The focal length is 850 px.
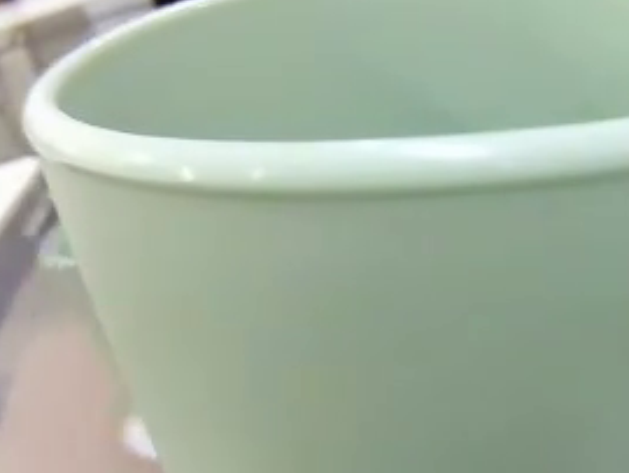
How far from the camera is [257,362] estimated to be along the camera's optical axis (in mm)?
57

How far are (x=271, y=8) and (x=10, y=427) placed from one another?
64.2 centimetres

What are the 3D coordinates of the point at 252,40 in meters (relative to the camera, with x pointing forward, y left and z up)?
(0.107, 0.008, 0.025)

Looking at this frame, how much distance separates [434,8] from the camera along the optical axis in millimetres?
114

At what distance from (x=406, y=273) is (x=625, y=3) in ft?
0.23

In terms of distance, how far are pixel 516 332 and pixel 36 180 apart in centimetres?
128.6

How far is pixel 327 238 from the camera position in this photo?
5.1 centimetres

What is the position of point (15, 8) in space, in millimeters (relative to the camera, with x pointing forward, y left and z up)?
(3365, 1281, 960)

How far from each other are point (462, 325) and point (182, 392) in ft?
0.08

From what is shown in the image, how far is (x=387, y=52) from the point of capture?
0.378ft

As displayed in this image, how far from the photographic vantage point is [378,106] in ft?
0.38

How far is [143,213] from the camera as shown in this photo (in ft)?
0.18

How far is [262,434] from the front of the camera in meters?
0.06

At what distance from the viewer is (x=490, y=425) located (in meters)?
0.05

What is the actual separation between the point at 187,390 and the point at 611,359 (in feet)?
0.10

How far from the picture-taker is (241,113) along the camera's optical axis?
0.11 m

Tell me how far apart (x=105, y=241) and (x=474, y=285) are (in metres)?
0.03

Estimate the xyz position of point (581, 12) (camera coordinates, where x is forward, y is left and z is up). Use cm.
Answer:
(10.7, -3.5, 3.0)
